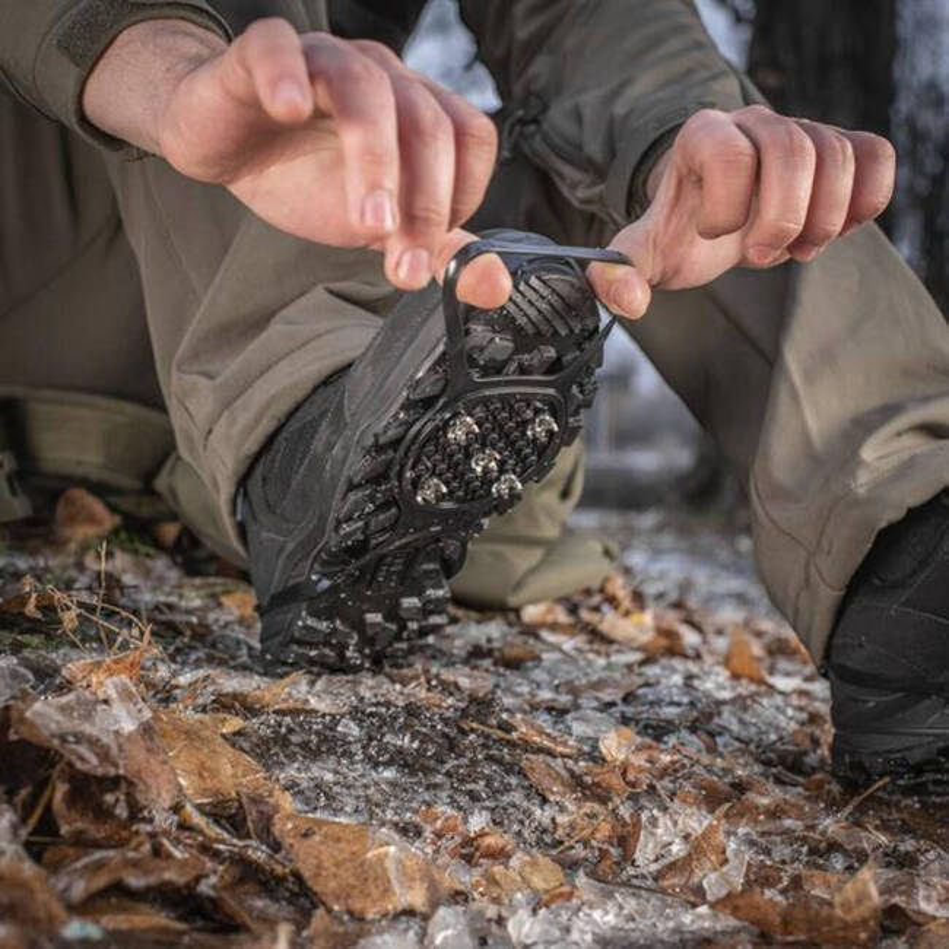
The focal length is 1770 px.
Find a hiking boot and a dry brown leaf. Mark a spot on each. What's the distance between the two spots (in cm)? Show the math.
Hiking boot: at (415, 456), depth ≈ 90.0 cm
Dry brown leaf: at (361, 867), depth ≈ 75.9 cm
Difference in the image plane ≈ 17.9 cm
Depth difference = 90.0 - 75.9 = 14.1 cm
Total distance = √(difference in the image plane² + depth difference²) = √(17.9² + 14.1²) = 22.8 cm
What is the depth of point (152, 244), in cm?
104.4
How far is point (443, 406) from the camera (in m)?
0.89
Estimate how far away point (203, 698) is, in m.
0.91
